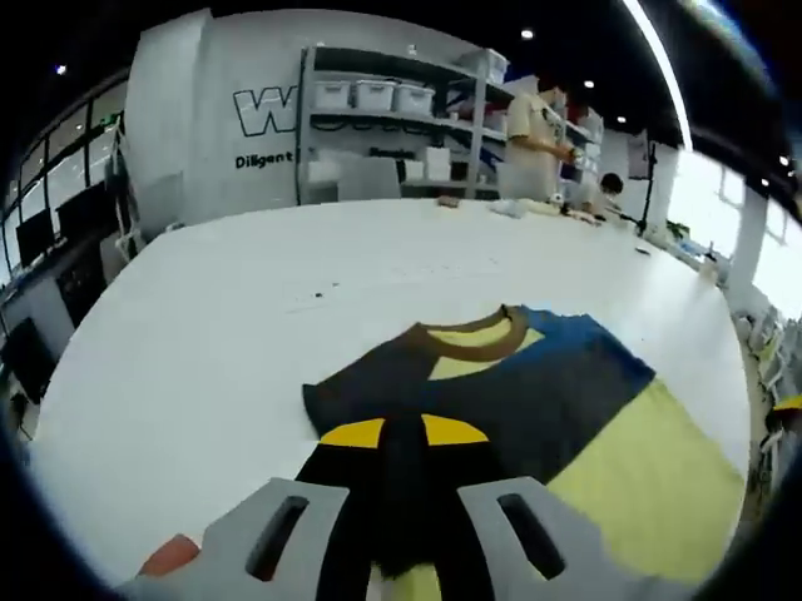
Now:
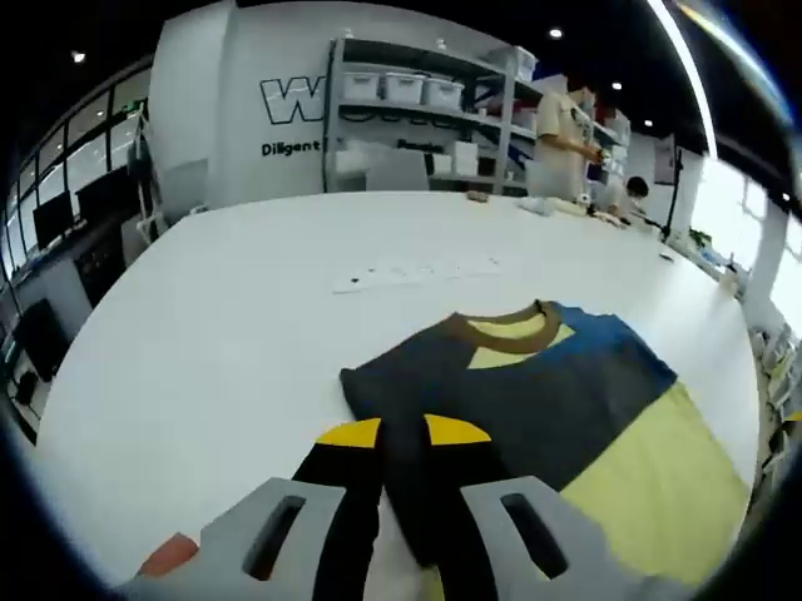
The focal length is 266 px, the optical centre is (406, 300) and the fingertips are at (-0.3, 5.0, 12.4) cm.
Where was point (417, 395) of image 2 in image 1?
[379, 407]
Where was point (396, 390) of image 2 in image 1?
[358, 403]
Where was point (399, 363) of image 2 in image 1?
[359, 377]
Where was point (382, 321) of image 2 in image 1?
[345, 335]
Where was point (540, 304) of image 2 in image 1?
[506, 309]
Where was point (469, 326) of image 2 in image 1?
[430, 336]
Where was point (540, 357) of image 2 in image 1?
[507, 363]
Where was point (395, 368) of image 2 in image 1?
[356, 382]
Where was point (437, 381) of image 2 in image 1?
[398, 393]
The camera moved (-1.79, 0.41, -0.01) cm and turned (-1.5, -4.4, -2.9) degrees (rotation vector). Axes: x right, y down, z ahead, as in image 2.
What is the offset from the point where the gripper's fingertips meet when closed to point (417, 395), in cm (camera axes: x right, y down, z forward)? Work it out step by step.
Match in image 1: (379, 407)
Lens distortion: too large to triangulate
Estimated depth ≈ 18.6 cm
Right of the camera ≈ 0.8 cm
Down from the camera ≈ 6.9 cm
From the fingertips = (right, down, depth) - fingertips = (0.8, 6.9, 18.6) - (-0.3, 5.0, 12.4) = (1.1, 1.9, 6.2) cm
Between the fingers? no
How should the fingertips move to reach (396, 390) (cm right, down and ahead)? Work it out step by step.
Match in image 1: (358, 403)
Lens distortion: too large to triangulate
Estimated depth ≈ 18.9 cm
Right of the camera ≈ -0.8 cm
Down from the camera ≈ 6.6 cm
From the fingertips = (right, down, depth) - fingertips = (-0.8, 6.6, 18.9) - (-0.3, 5.0, 12.4) = (-0.5, 1.6, 6.5) cm
Between the fingers? no
